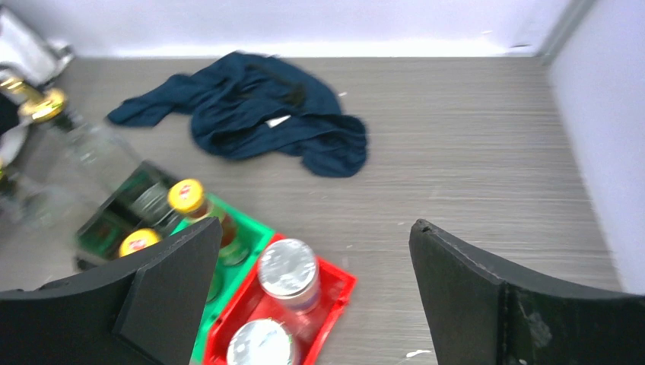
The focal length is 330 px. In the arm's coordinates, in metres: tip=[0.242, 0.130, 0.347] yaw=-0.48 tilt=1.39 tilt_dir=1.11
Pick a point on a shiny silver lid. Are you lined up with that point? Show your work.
Shiny silver lid: at (287, 260)
Where the gripper would land if it went straight down: (336, 313)
Offset right in the image ~ -0.045 m
Offset up in the image ~ 0.041 m
Image right, in the arm's axes = (cos(yaw), sin(yaw)) = (cos(-0.48), sin(-0.48)) = (0.887, -0.462)
Image up, in the arm's axes = (-sin(yaw), cos(yaw)) = (0.462, 0.887)
Move = offset right * image right + offset up * image up = -0.045 * (0.887, -0.462) + 0.041 * (0.462, 0.887) = (-0.021, 0.057) m
Target = tip + move = (0.242, 0.130) + (-0.021, 0.057) = (0.221, 0.187) m
Length of the move = sqrt((-0.021)**2 + 0.057**2) = 0.061 m
Lined up (within 0.02 m)? 0.061 >= 0.02, so no
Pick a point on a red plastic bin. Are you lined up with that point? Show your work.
Red plastic bin: at (252, 306)
Where the gripper would land if it went straight down: (336, 313)
Offset right in the image ~ -0.115 m
Offset up in the image ~ 0.019 m
Image right, in the arm's axes = (cos(yaw), sin(yaw)) = (cos(-0.48), sin(-0.48)) = (0.887, -0.462)
Image up, in the arm's axes = (-sin(yaw), cos(yaw)) = (0.462, 0.887)
Move = offset right * image right + offset up * image up = -0.115 * (0.887, -0.462) + 0.019 * (0.462, 0.887) = (-0.093, 0.070) m
Target = tip + move = (0.242, 0.130) + (-0.093, 0.070) = (0.149, 0.200) m
Length of the move = sqrt((-0.093)**2 + 0.070**2) = 0.116 m
Lined up (within 0.02 m)? 0.116 >= 0.02, so no
